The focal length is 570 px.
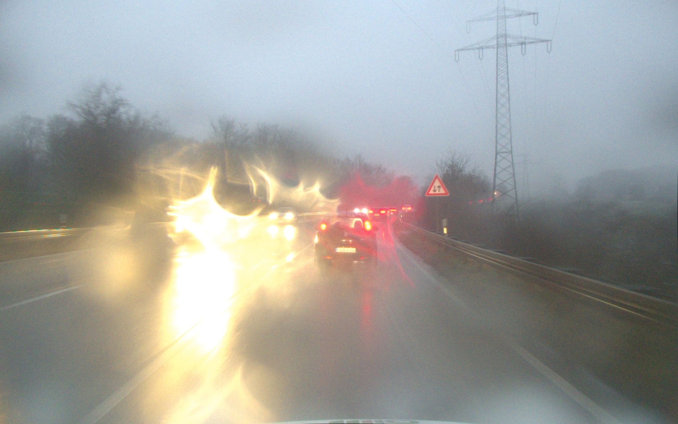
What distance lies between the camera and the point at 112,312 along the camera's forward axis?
8113mm

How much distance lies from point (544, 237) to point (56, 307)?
13.0 metres

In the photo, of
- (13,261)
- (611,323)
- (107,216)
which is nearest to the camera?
(611,323)

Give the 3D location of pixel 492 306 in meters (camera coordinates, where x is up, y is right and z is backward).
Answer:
(-1.54, 2.45, -9.46)

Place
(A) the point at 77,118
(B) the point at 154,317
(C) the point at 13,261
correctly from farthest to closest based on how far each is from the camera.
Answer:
1. (A) the point at 77,118
2. (C) the point at 13,261
3. (B) the point at 154,317

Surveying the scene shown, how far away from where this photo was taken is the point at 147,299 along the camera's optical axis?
931 centimetres

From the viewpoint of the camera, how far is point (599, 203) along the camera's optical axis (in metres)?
16.8

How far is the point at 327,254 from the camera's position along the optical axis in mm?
13725

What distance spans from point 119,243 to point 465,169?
13852 mm

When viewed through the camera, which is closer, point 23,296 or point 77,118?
point 23,296

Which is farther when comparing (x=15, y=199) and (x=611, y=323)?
(x=15, y=199)

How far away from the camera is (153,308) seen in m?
8.55

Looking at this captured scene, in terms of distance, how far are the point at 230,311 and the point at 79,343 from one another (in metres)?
2.44

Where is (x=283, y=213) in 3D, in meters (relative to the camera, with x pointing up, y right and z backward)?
(-0.46, -5.38, -50.07)

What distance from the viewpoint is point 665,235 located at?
11987 millimetres

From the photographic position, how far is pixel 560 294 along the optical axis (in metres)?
9.21

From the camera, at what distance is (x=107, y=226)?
79.3 feet

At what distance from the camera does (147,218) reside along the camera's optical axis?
96.3 ft

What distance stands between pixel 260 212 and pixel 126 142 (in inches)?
692

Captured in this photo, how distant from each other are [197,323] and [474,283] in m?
6.14

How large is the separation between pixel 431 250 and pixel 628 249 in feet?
19.7

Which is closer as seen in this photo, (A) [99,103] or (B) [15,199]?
(B) [15,199]

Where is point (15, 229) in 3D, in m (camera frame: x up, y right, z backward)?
(-0.61, -10.29, -17.82)
